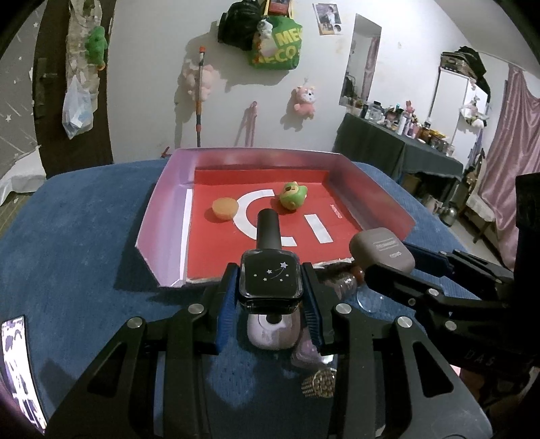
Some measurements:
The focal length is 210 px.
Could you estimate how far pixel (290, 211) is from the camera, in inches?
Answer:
12.9 inches
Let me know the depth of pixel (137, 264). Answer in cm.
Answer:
20.3 centimetres
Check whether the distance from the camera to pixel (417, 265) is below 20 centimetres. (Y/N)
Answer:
Y
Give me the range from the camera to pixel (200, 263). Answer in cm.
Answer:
22.1 centimetres
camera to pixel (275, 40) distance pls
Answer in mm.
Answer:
916 millimetres
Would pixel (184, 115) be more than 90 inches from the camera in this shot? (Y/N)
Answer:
N
